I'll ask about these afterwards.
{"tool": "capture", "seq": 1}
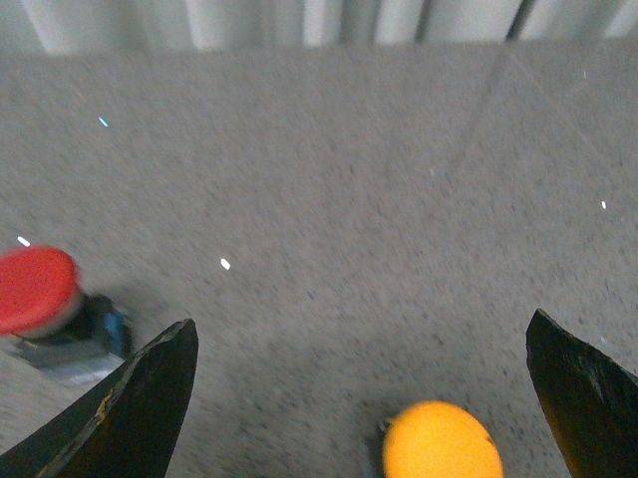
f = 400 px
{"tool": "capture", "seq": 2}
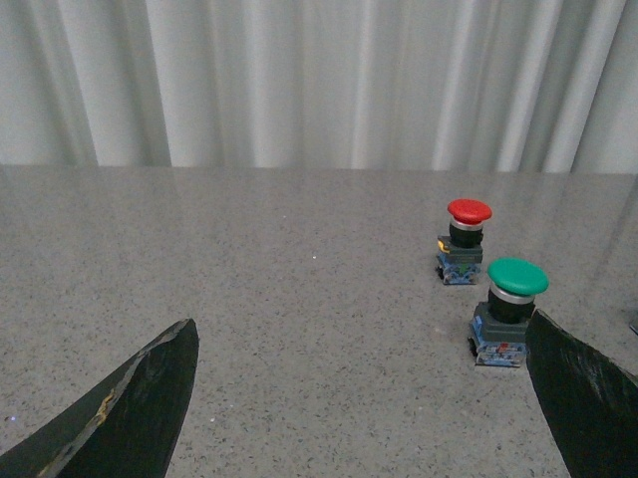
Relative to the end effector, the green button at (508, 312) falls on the right.
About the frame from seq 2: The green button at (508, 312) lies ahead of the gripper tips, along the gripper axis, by 5 in.
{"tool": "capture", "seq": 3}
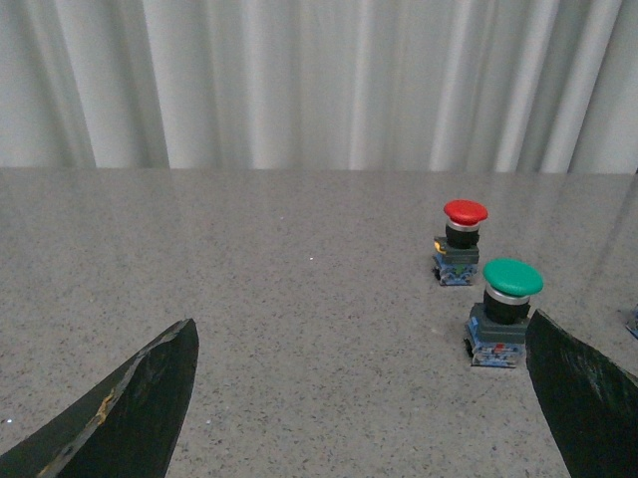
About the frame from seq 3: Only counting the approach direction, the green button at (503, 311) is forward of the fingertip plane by 5 in.
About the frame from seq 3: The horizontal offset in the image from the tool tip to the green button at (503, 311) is 5 in to the right.
